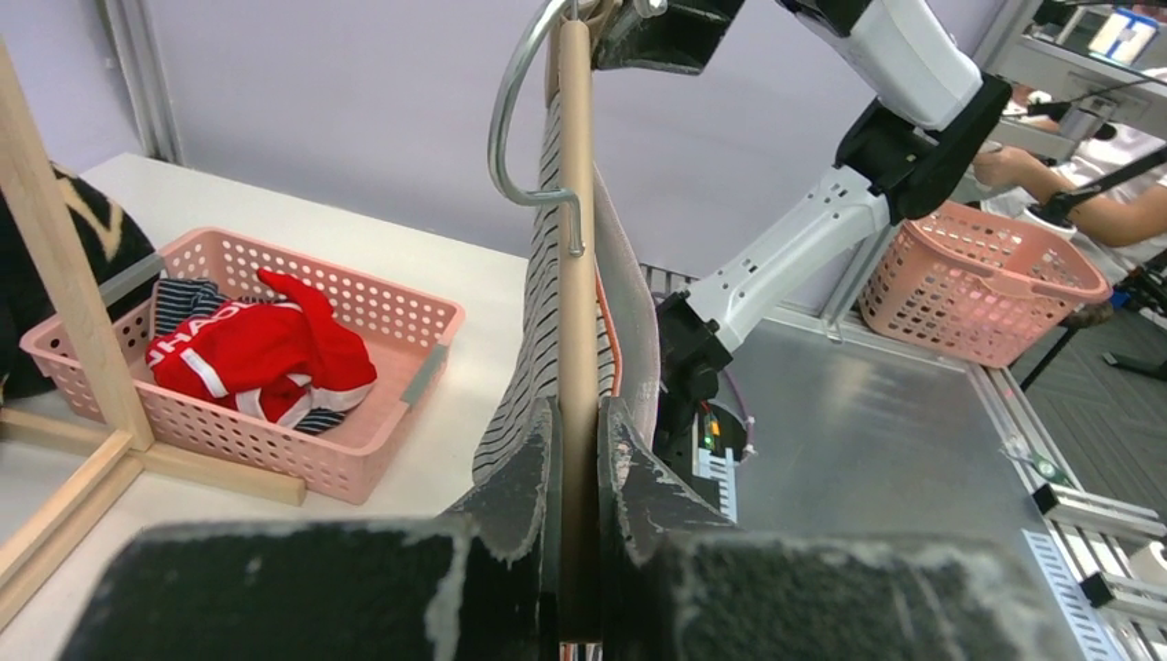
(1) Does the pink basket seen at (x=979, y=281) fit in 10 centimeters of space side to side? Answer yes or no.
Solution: no
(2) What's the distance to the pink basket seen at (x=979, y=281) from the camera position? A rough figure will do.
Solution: 79 centimeters
